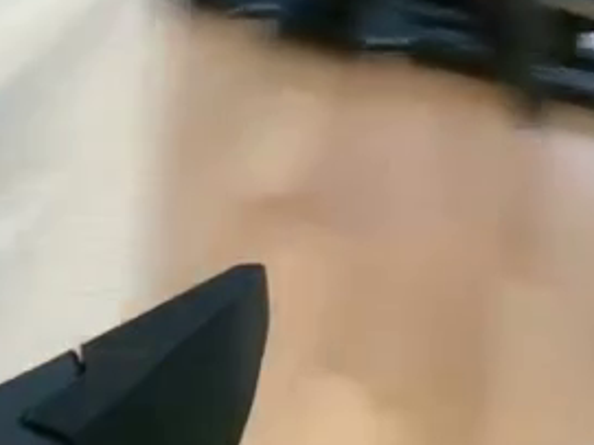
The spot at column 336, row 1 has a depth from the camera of 22 in.
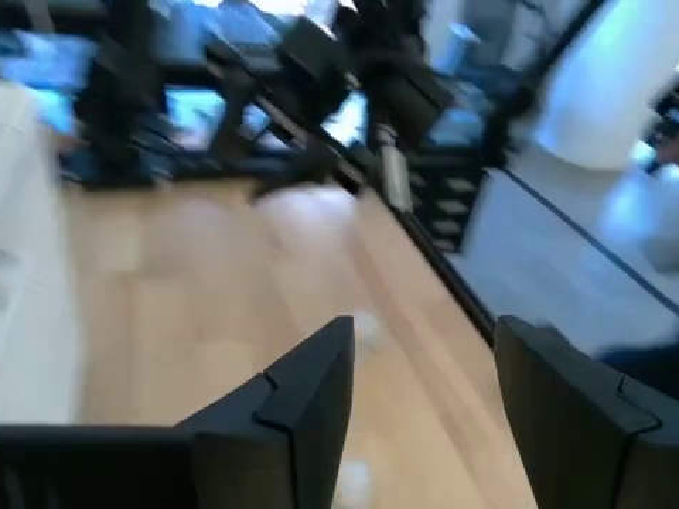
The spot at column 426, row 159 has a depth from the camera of 31 in.
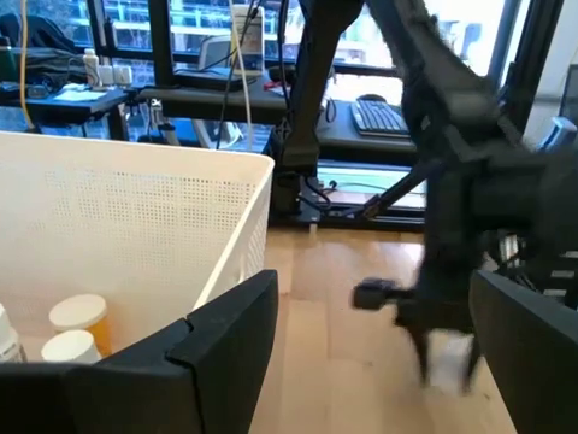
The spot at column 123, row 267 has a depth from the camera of 15 in.
